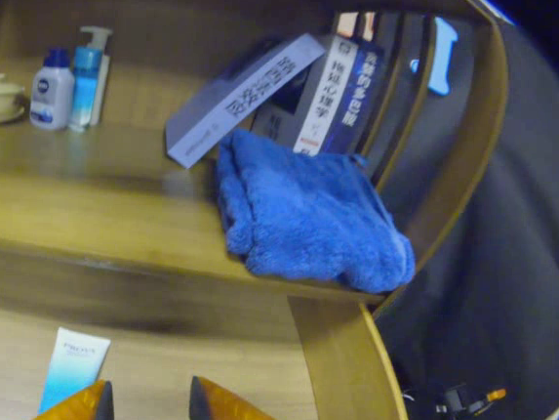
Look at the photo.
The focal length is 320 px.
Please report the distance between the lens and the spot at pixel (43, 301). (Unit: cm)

22.7 cm

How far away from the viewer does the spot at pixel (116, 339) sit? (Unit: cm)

24.0 cm

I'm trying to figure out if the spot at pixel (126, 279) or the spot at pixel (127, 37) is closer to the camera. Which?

the spot at pixel (126, 279)

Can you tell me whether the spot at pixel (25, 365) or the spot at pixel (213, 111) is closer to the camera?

the spot at pixel (25, 365)

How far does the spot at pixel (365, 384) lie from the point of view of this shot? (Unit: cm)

23.7 cm

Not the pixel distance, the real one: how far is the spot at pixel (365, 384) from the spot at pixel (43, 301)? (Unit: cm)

31.6 cm

